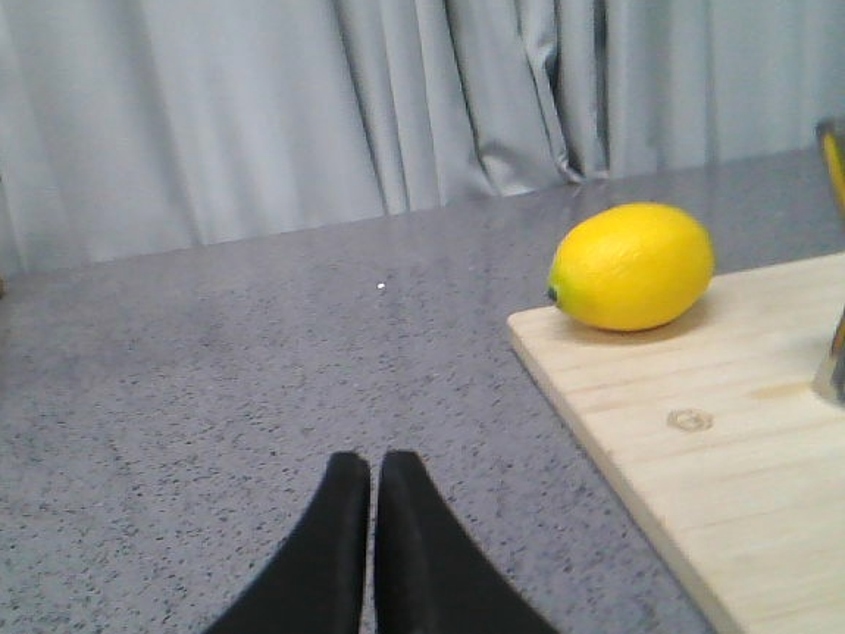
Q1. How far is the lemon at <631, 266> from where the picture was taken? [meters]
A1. 0.353 meters

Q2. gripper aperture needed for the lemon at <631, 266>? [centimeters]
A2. 8.1 centimeters

